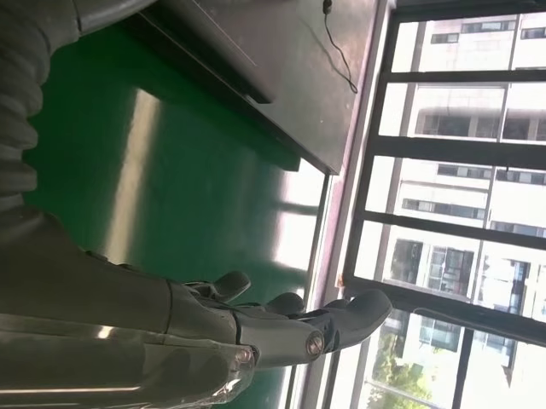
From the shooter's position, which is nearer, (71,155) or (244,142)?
(71,155)

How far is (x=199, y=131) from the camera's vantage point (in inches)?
19.81

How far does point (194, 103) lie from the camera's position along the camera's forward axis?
489 mm

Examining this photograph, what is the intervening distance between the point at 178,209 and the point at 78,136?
16.1 centimetres

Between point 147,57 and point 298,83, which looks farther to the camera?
point 298,83

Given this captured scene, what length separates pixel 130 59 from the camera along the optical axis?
0.399 metres

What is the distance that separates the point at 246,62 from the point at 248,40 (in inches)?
0.97

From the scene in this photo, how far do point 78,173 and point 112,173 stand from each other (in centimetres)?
3.7

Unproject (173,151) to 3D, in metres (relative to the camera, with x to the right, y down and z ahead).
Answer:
(-0.125, -0.067, 0.471)

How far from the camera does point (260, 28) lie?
435 mm

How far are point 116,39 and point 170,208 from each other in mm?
201

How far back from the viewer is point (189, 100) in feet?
1.577

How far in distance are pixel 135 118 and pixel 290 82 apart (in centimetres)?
25.5

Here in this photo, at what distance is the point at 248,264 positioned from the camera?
65.3 cm

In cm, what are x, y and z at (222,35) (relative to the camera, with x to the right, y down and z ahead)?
(-5.2, -17.6, 38.5)

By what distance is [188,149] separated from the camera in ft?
1.621

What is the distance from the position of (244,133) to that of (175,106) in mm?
148

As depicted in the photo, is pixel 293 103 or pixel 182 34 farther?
pixel 293 103

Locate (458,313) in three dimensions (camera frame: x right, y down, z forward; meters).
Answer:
(1.224, 0.718, 2.351)

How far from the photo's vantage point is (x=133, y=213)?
0.432 metres

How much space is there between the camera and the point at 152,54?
16.62 inches
